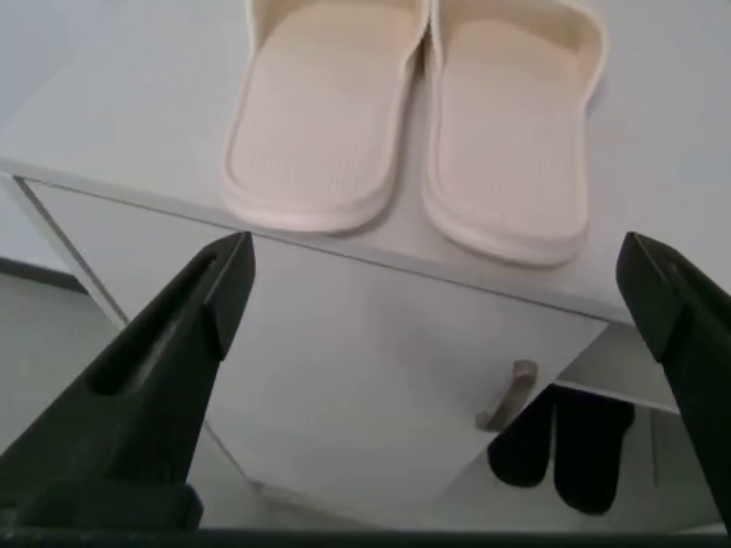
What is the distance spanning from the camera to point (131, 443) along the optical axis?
0.239 ft

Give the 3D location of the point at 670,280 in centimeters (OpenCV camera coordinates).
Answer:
(6.3, 0.1, 9.8)

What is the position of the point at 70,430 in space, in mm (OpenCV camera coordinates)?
(-41, 22, 73)

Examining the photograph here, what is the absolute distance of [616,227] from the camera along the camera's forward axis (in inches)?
9.34

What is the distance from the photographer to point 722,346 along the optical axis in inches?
3.21

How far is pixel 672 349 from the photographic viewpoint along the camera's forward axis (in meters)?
0.099

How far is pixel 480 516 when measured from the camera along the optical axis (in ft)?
2.239

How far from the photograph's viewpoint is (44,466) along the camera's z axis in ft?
0.221

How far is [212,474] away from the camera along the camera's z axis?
80.7 cm

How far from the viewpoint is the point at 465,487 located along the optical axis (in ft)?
2.341
